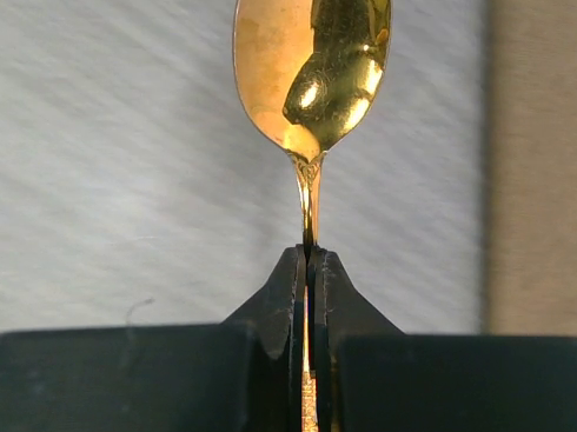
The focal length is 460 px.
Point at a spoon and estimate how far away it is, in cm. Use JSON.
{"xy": [313, 7], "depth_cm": 10.9}
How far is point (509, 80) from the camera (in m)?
0.216
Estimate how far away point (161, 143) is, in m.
0.199
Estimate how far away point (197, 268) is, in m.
0.219
